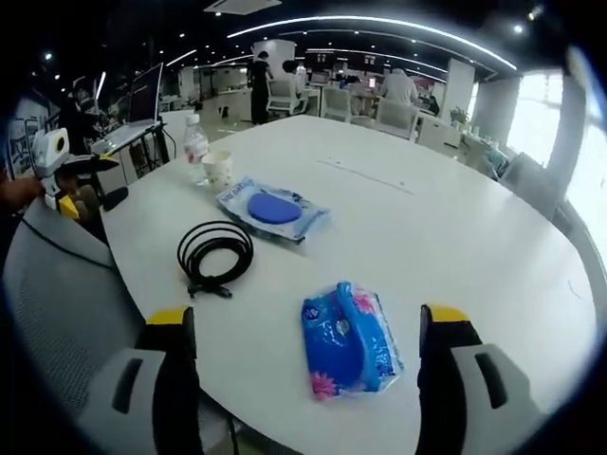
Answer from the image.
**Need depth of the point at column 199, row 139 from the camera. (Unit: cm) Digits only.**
38.1

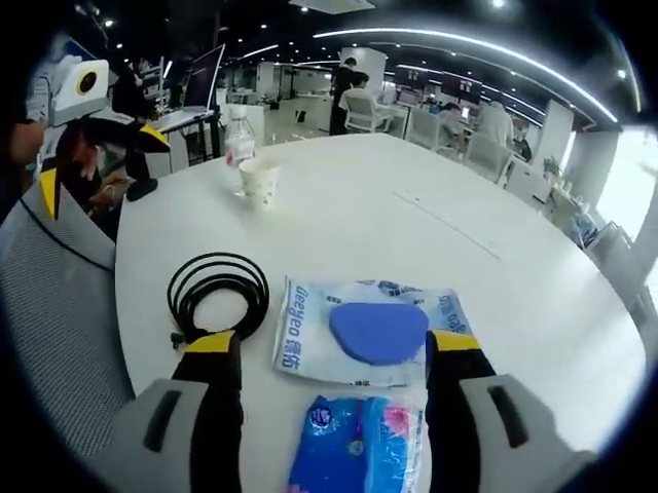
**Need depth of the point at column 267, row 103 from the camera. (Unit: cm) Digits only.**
491.0

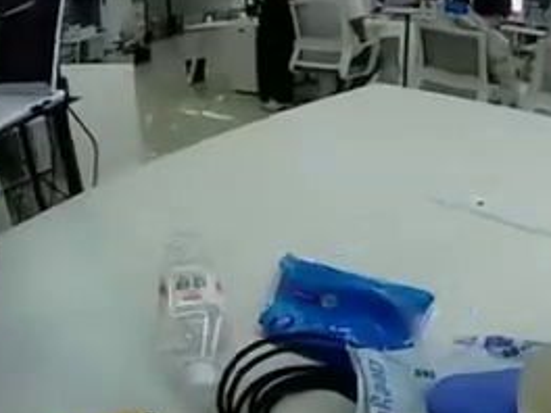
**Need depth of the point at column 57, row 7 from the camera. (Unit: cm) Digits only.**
62.1

